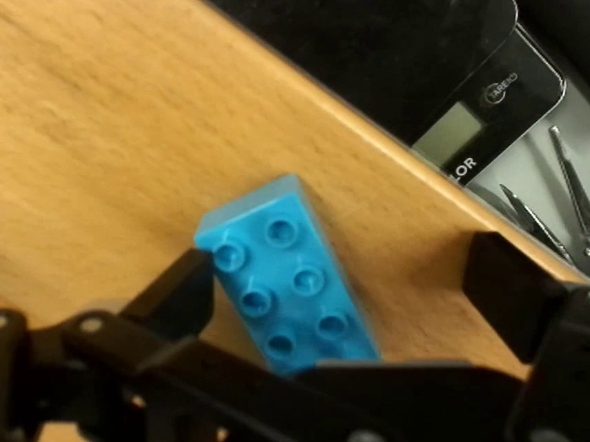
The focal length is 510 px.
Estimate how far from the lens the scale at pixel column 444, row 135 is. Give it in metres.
0.283m

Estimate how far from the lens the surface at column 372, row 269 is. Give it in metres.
0.164m

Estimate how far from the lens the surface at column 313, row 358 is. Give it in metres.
0.153m

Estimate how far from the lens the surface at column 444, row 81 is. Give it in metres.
0.271m

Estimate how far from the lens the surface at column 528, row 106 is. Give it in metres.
0.281m

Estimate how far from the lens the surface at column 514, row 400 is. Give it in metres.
0.085m

